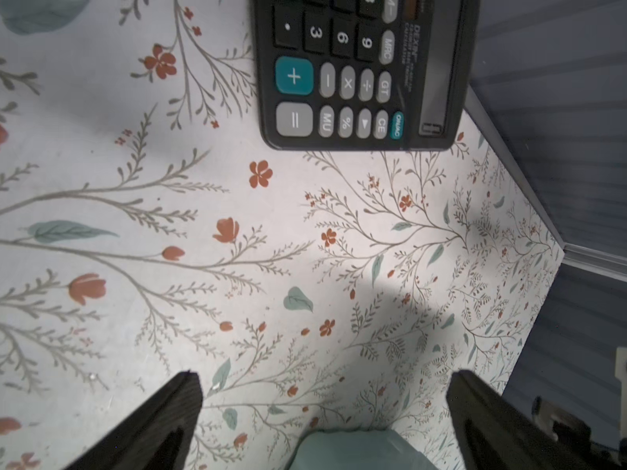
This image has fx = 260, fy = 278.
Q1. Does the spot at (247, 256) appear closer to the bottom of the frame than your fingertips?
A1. no

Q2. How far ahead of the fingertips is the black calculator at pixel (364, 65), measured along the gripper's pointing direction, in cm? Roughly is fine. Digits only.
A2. 13

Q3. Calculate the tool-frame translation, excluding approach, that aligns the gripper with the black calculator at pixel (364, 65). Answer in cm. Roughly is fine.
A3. right 3, then up 10

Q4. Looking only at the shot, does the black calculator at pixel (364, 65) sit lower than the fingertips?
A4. no

